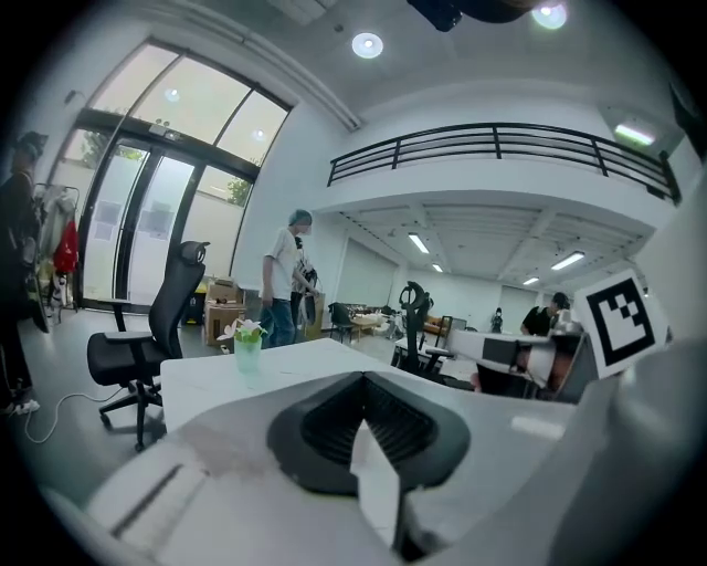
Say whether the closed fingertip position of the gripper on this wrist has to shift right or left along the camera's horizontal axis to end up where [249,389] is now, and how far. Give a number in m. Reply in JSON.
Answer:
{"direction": "left", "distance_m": 0.267}

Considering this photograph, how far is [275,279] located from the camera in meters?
1.397

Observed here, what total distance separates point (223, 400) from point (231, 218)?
304.6 cm

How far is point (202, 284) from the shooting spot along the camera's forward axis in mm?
2028

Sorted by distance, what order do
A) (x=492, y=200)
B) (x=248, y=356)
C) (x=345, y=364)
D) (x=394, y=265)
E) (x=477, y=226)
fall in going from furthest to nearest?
1. (x=394, y=265)
2. (x=477, y=226)
3. (x=492, y=200)
4. (x=345, y=364)
5. (x=248, y=356)

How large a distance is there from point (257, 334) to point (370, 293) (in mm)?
4764

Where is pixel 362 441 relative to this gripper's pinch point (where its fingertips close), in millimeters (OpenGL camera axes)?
(2, -218, -119)

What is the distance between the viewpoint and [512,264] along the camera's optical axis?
3.149m

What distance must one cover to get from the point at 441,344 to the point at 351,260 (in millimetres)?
3158

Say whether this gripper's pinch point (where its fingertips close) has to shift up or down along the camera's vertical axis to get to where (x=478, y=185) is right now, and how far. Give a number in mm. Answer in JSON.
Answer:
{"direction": "up", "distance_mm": 1176}

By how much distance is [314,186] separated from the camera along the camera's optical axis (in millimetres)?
3036

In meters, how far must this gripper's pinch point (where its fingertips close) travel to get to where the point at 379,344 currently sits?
3.950

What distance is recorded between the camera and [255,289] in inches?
86.84

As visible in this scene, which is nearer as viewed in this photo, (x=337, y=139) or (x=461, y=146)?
(x=461, y=146)

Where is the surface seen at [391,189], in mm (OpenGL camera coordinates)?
(481, 1347, -2099)

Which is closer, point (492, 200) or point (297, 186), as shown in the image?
point (492, 200)

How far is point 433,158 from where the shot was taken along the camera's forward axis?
1929mm

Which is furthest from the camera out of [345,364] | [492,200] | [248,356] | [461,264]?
[461,264]

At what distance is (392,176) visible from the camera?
209.0 centimetres

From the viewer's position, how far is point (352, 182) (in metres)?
2.536

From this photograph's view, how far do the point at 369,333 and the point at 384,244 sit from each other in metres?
2.735

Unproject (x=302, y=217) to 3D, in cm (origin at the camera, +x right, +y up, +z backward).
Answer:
(-53.3, 67.6, -151.1)

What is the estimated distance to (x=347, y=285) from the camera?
4300mm

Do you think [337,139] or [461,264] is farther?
[461,264]

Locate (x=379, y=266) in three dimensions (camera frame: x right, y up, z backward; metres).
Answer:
(0.720, 0.624, -5.263)

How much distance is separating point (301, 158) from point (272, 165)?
624mm

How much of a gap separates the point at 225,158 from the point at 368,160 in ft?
8.024
